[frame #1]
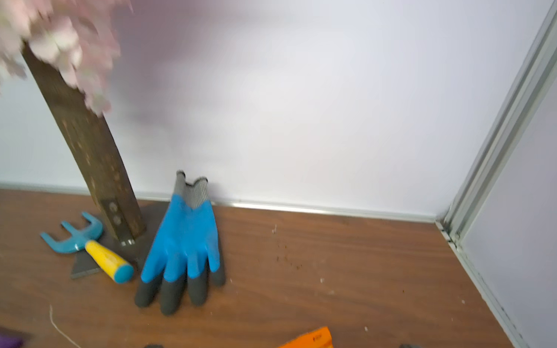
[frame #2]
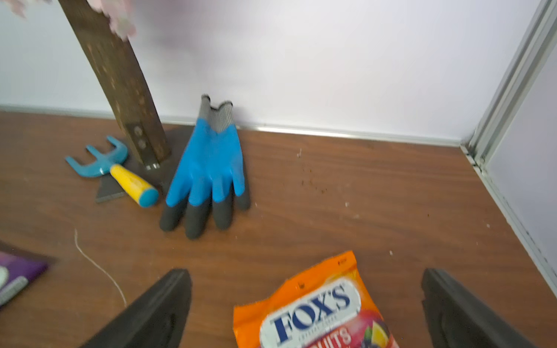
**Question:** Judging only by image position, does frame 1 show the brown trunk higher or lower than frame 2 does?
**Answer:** lower

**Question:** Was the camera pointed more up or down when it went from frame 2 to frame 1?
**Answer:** up

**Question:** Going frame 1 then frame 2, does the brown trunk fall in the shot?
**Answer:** no

